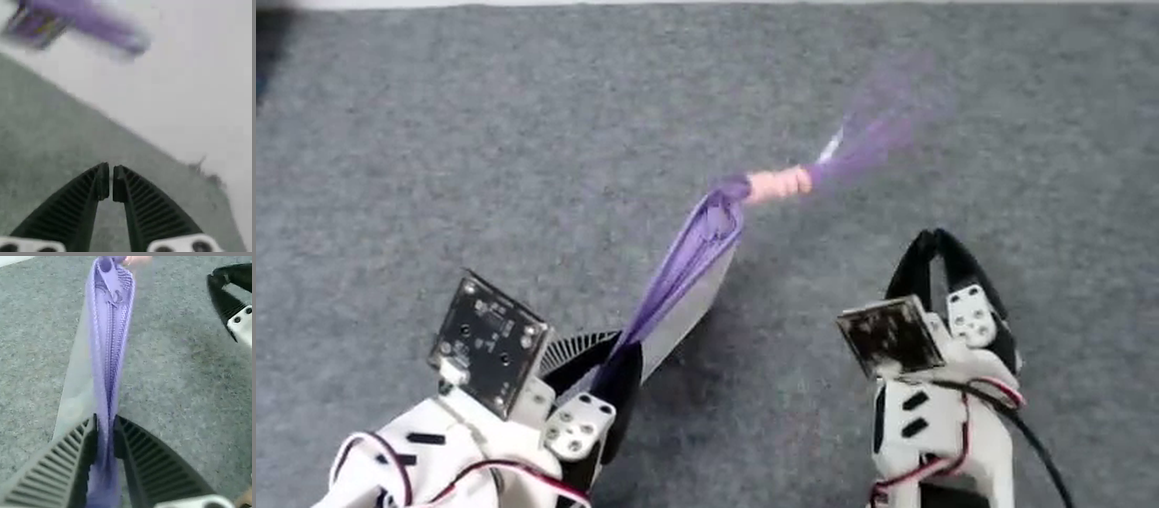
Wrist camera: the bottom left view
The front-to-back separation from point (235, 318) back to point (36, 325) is 19.6 cm.
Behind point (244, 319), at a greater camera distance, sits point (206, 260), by 34.1 cm.
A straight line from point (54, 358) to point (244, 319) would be 25.6 cm long.
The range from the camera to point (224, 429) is 34.4 cm.
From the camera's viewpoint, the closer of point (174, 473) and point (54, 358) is point (174, 473).
